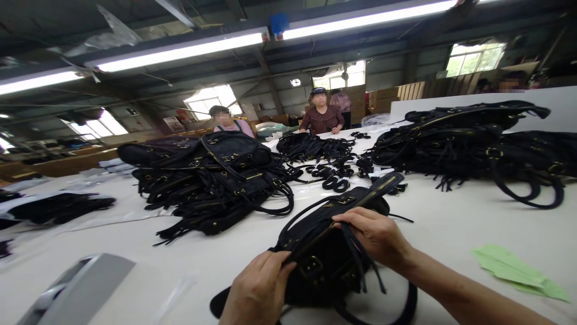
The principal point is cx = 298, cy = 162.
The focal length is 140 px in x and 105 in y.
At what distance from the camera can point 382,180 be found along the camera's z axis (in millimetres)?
342

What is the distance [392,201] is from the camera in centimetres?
48.3

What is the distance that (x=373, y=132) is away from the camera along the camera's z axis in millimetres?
1347

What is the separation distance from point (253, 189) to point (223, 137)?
1.228 feet

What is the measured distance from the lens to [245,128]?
155.1cm

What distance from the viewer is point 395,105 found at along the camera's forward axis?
4.591ft

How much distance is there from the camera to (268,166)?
26.31 inches

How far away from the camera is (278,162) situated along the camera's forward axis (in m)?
0.759

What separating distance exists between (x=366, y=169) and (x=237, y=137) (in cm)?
65.3

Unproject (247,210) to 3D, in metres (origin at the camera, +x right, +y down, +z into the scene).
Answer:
(-0.191, 0.235, 0.525)

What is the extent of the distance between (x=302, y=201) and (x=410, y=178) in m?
0.466

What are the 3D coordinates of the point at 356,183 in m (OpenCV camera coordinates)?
(0.245, 0.120, 0.595)

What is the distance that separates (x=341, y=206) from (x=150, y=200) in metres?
0.985

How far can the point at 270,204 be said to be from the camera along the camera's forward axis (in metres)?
0.552

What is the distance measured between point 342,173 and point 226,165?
494mm

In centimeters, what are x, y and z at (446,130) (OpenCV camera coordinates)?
(53.8, -15.4, 51.4)

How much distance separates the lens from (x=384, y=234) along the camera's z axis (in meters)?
0.196

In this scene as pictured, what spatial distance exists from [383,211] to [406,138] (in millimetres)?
479
